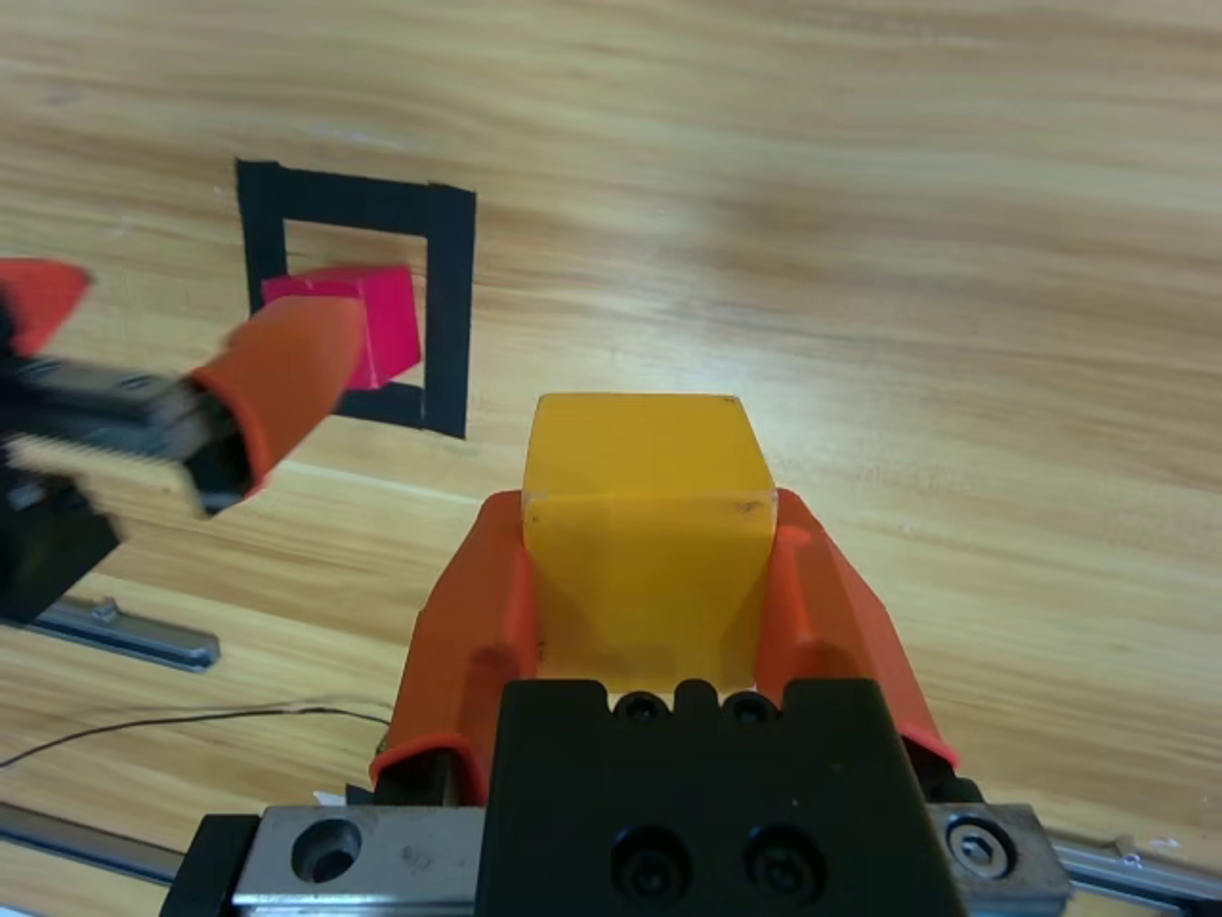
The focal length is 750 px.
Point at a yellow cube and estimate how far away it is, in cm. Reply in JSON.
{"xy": [646, 491], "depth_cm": 12.0}
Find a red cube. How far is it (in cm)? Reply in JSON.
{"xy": [384, 287], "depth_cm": 28.4}
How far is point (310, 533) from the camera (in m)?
0.363
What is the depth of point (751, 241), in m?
0.270
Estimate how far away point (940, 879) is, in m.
0.063
